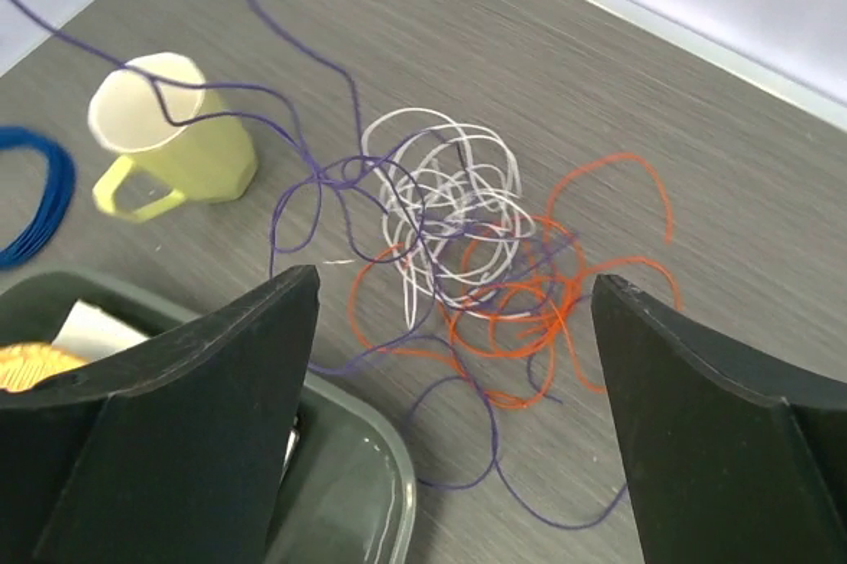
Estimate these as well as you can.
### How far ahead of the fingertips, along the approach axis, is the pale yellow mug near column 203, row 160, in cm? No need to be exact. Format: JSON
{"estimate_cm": 21}

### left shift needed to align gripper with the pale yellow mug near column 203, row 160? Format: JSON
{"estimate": true}

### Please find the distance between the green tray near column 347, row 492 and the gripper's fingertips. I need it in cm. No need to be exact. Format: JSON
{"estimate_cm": 29}

